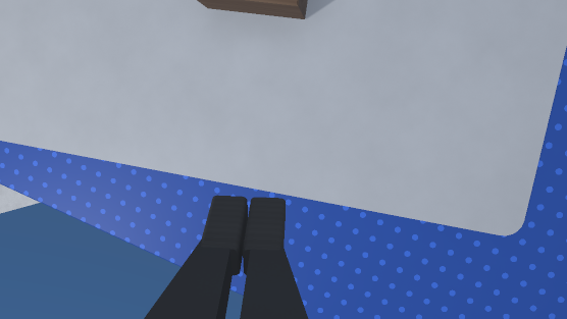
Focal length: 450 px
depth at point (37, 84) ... 45 centimeters.
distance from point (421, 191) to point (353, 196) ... 6 centimeters.
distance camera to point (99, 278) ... 81 centimeters.
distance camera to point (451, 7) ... 39 centimeters.
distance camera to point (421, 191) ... 41 centimeters.
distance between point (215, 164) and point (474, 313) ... 28 centimeters.
